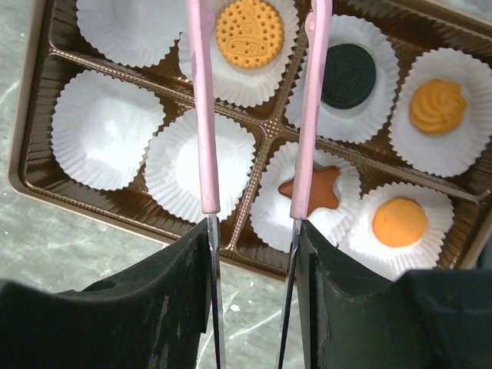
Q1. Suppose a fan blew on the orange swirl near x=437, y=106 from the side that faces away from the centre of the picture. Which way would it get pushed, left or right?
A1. left

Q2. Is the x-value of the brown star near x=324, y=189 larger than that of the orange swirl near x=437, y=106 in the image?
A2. no

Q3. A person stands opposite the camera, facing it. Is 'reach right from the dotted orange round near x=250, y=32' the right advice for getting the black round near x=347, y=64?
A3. no

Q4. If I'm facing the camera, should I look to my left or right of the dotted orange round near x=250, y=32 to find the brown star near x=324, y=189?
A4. left

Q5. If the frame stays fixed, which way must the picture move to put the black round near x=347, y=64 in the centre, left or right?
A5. left

